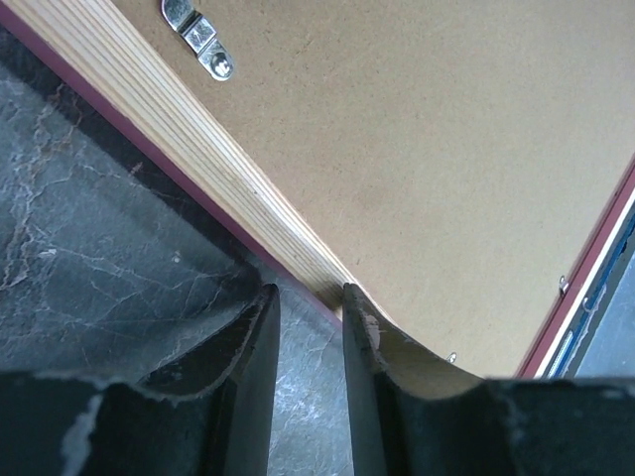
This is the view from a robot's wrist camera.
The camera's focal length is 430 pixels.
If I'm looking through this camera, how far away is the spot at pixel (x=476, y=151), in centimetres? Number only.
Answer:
20.7
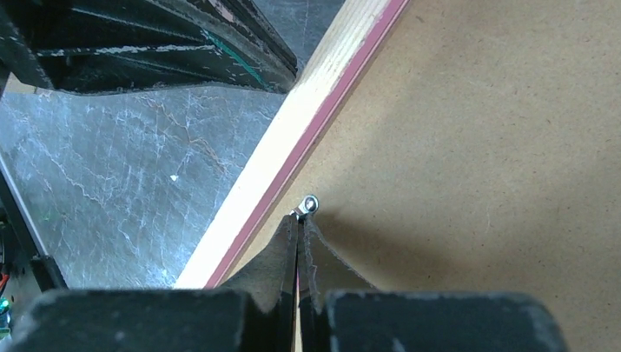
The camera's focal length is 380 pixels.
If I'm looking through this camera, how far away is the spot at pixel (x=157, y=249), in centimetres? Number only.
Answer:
22.7
